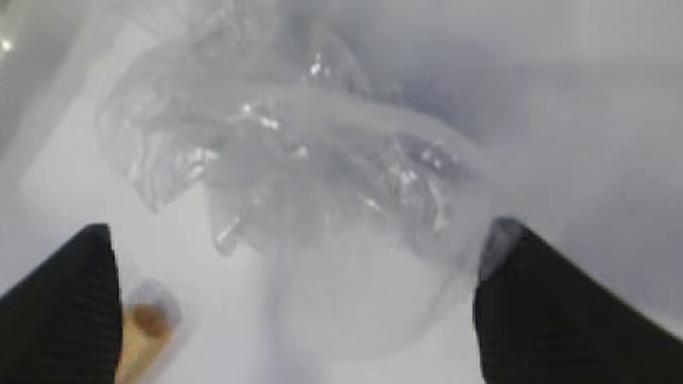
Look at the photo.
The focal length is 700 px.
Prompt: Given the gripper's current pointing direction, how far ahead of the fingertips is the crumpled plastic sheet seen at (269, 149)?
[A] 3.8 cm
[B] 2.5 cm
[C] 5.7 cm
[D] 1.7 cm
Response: A

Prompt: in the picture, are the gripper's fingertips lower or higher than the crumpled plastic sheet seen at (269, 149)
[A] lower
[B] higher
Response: A

